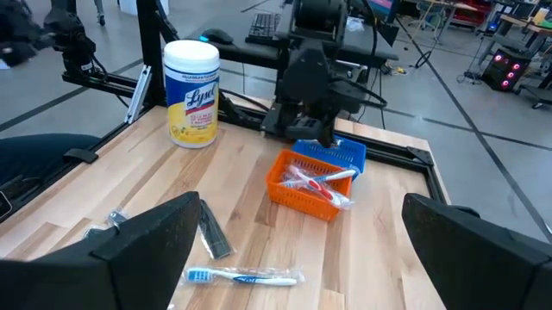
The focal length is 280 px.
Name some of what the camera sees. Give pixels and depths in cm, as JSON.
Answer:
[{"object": "orange tray", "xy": [309, 186], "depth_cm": 52.7}, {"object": "white lidded wipes tub", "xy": [193, 82], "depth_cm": 54.0}]

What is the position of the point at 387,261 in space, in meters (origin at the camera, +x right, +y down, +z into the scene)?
(0.192, 0.181, 0.480)

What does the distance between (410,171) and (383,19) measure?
0.46 meters

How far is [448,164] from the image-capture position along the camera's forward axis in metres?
2.33

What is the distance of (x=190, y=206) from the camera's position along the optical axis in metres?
0.10

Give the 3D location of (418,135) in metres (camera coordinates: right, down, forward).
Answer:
(1.357, -0.192, 2.659)

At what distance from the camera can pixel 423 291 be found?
1.459 ft

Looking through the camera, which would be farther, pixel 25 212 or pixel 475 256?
pixel 25 212

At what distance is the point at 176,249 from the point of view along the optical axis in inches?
3.44

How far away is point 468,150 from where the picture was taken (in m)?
2.58

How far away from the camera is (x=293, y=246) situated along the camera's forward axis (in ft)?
1.56

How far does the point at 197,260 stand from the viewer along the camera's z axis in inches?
16.87

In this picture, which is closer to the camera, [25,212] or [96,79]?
[25,212]

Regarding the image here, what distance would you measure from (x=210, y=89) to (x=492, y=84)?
4.98m

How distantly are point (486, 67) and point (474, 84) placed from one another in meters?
0.82

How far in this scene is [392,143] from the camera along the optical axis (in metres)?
0.78

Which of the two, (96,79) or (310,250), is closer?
(310,250)

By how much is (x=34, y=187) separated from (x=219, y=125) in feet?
1.29
